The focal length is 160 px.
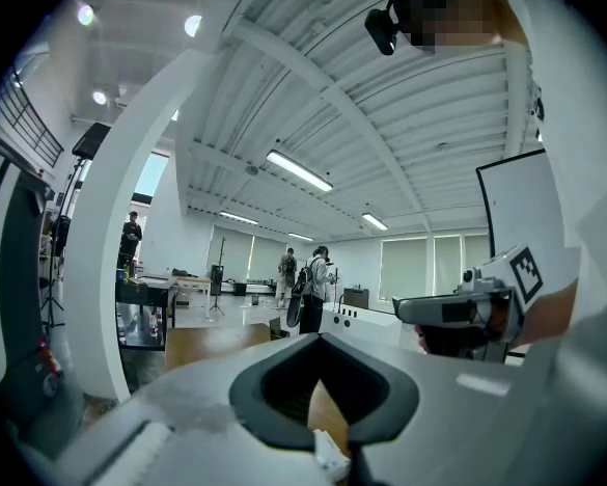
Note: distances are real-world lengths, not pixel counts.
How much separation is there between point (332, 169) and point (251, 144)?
1381 mm

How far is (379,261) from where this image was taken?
4.49m

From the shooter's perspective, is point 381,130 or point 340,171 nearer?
point 381,130

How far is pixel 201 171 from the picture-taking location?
117.20 inches

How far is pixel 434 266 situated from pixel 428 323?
493.9 centimetres

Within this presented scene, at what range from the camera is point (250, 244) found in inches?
202.32

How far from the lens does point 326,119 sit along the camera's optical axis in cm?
165.1

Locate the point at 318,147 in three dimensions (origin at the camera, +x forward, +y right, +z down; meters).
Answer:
(2.135, 0.201, -1.410)

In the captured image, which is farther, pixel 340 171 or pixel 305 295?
pixel 340 171

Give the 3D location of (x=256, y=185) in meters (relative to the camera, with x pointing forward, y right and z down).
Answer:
(3.393, -1.054, -1.302)

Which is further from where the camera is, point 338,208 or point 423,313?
point 338,208

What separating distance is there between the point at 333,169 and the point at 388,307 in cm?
406.7

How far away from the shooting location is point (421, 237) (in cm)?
388.7

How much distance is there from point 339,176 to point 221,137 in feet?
6.77

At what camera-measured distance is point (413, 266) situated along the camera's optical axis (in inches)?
154.06

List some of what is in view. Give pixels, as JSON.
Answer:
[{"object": "pack", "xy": [331, 457]}]

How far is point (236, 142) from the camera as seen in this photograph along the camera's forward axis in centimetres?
215.2

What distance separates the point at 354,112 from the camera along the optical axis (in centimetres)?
135.0
